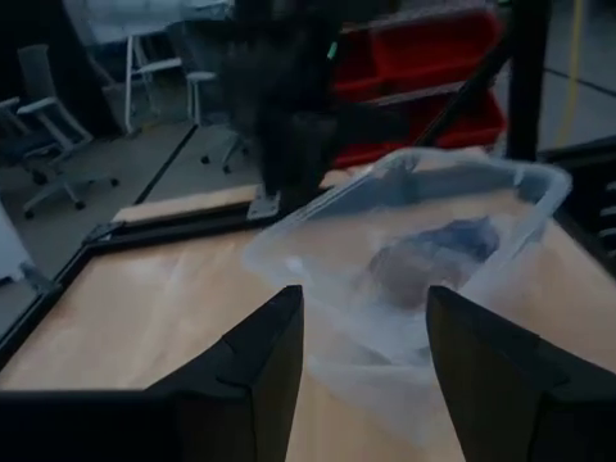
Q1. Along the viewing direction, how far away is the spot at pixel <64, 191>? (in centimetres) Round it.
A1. Its depth is about 356 centimetres.

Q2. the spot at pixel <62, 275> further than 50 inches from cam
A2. no

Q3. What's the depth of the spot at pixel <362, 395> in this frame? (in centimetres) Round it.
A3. It's roughly 38 centimetres from the lens.

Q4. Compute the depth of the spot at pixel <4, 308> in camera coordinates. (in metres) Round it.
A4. Roughly 2.17 metres from the viewpoint.

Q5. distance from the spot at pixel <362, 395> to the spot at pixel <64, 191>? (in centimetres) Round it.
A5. Close to 383 centimetres.

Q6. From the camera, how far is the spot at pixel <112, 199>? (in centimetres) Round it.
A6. 321 centimetres.

